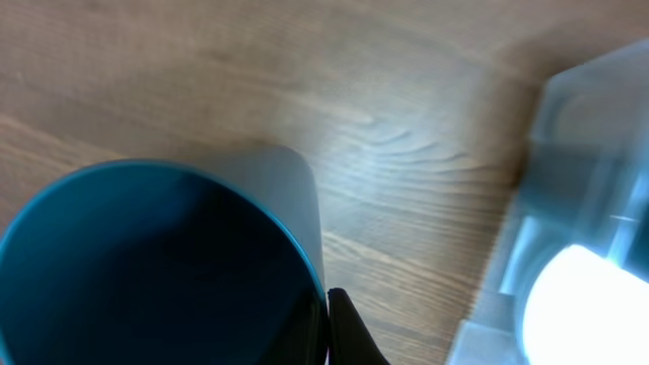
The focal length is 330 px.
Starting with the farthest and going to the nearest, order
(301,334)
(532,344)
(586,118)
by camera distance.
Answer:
(532,344) → (586,118) → (301,334)

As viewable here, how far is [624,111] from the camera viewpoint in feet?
0.760

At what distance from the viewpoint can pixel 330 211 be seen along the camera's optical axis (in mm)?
323

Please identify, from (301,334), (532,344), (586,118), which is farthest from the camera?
(532,344)

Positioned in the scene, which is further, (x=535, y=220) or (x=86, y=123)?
(x=535, y=220)

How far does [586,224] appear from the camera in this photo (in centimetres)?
23.5

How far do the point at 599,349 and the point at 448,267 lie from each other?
189 millimetres

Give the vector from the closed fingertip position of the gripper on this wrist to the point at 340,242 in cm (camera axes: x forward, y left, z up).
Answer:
(23.2, -1.5, -2.5)

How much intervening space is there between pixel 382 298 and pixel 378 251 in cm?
5.0

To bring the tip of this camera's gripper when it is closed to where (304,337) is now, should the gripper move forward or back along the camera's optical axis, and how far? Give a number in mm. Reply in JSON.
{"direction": "back", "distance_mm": 31}

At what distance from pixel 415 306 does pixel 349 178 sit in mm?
153

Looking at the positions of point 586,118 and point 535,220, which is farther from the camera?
point 535,220

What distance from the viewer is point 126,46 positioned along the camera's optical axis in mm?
285

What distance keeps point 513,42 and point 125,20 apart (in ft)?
1.194

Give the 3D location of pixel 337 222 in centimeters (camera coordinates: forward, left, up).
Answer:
(32.5, -1.1, -3.8)

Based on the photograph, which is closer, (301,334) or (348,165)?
(301,334)

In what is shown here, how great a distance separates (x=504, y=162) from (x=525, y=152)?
2.5 cm

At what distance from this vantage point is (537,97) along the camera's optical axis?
1.097 feet

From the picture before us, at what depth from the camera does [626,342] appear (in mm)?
351

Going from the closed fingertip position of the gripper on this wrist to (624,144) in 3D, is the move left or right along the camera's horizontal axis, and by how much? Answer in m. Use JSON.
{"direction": "right", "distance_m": 0.205}

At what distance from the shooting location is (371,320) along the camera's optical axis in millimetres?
341

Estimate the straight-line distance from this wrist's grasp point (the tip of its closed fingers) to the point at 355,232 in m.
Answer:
0.235

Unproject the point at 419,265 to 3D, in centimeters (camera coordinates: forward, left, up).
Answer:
(34.0, -9.6, -8.4)

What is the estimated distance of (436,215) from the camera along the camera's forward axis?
1.103 ft

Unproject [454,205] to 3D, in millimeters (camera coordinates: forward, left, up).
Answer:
(337, -132, -22)

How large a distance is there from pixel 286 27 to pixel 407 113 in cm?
13.8

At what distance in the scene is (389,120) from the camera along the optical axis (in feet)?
1.049
